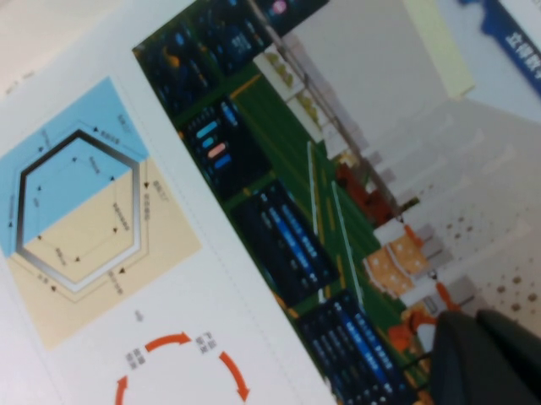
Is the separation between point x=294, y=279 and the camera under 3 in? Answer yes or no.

no

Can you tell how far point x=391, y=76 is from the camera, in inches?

5.8 in

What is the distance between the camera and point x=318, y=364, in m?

0.139 m

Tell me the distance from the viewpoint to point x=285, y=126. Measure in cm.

15.2 cm

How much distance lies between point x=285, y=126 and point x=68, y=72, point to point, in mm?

80 mm

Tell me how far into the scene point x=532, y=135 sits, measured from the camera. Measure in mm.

136 mm

